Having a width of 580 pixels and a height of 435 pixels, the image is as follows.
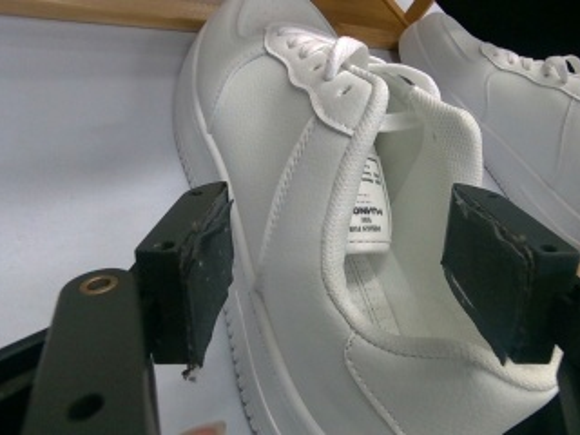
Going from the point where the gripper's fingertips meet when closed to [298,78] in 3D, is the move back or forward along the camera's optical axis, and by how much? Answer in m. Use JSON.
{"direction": "forward", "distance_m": 0.050}

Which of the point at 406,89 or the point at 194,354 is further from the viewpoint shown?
the point at 406,89

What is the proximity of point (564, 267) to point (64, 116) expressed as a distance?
210 mm

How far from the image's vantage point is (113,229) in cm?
17.6

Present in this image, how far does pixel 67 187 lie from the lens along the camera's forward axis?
177mm

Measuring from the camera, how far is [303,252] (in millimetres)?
123

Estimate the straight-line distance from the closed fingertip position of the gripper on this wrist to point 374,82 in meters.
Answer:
0.047

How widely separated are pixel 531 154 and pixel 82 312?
35.8 cm

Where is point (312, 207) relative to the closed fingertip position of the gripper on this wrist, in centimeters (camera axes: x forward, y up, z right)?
(1.6, -0.1, -0.4)

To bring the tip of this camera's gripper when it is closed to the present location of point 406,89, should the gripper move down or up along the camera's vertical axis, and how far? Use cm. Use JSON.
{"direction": "up", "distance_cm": 5.1}

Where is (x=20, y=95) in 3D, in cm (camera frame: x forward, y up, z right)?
(19.1, 5.7, -12.5)

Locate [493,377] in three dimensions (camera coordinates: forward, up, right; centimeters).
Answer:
(8.9, -3.8, 4.8)

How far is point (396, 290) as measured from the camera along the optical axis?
18.4 centimetres

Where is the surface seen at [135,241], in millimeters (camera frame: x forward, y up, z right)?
(177, -11, -67)

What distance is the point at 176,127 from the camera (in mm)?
217

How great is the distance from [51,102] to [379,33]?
324 mm

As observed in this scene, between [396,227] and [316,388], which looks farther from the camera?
[396,227]

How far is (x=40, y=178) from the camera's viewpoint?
17.4cm

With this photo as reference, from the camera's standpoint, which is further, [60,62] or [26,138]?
[60,62]

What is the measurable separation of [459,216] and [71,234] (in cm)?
15.0

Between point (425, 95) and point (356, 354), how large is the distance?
0.360ft

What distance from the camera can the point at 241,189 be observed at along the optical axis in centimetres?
16.3

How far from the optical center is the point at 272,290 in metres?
0.133

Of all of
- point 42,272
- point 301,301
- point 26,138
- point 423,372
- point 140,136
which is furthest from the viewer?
point 140,136

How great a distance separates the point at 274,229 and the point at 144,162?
101 mm

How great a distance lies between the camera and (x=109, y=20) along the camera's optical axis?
0.790 feet

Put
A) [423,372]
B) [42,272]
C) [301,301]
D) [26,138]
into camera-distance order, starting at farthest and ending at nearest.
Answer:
[26,138] > [42,272] > [301,301] > [423,372]
